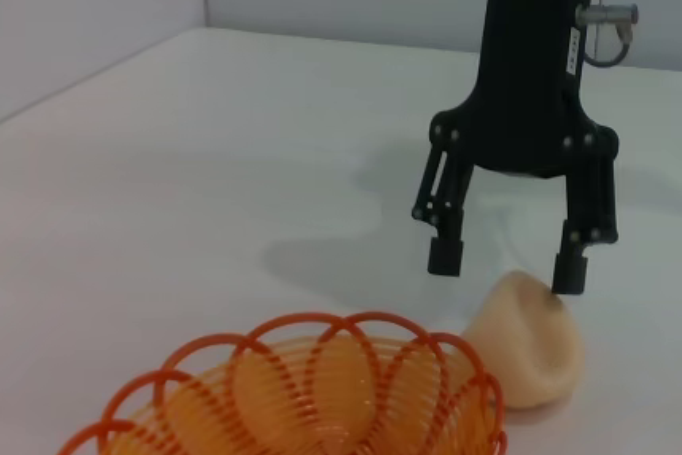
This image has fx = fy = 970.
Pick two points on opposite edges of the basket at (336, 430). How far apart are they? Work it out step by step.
True size ≈ 13.2 cm
Opposite edges: (86, 429), (501, 429)
Size in the image = 501 - 86 = 415 px
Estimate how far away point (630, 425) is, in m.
0.404
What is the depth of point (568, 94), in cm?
40.3
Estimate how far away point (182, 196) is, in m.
0.580
